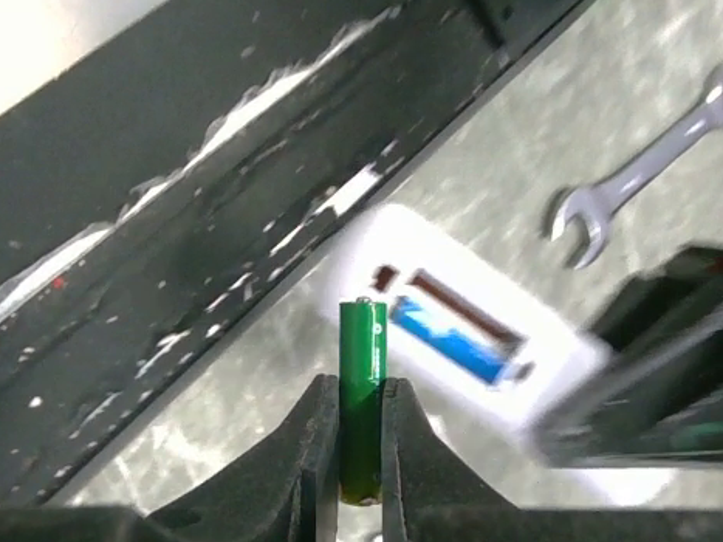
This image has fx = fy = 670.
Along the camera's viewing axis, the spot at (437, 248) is 0.22 m out.
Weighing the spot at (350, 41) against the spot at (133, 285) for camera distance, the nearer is the spot at (133, 285).
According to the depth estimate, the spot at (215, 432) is 0.30 m from the camera.
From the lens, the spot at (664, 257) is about 0.46 m away.
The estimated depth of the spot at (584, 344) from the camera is 0.22 m.
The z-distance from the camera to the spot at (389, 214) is 0.22 m.
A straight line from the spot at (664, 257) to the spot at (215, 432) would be 0.33 m long.
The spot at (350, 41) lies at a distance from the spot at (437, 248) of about 0.14 m.
